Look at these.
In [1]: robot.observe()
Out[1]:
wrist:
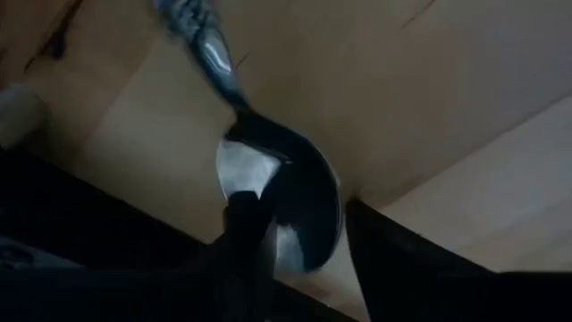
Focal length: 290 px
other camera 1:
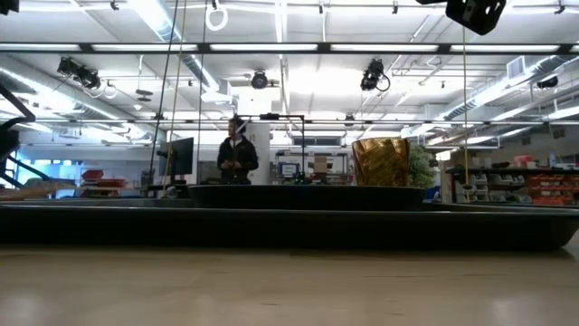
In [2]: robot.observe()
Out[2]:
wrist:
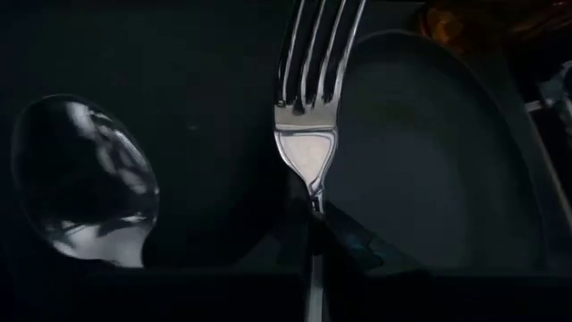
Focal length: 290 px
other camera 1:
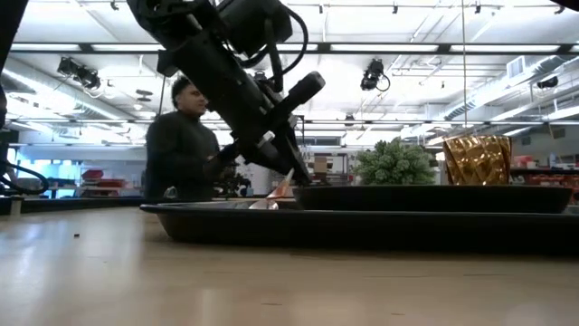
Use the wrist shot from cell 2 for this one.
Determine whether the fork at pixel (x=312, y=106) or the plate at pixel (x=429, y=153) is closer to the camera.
the fork

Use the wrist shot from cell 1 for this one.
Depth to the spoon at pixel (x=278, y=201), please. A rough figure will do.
11 cm

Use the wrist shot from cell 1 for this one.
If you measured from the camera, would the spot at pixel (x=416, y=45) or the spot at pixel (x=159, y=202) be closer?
the spot at pixel (x=416, y=45)

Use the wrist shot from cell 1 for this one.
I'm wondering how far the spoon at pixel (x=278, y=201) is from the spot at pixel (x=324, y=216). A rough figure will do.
2 cm

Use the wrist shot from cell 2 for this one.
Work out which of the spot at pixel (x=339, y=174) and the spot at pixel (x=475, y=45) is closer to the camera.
the spot at pixel (x=339, y=174)

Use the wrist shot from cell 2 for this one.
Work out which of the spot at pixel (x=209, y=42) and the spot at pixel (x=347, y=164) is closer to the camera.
the spot at pixel (x=209, y=42)

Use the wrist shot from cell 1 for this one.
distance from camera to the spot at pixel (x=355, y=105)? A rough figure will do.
9 cm

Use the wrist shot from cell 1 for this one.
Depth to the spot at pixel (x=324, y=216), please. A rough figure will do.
11 cm

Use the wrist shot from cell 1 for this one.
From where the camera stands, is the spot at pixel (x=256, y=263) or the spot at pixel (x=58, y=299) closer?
the spot at pixel (x=58, y=299)

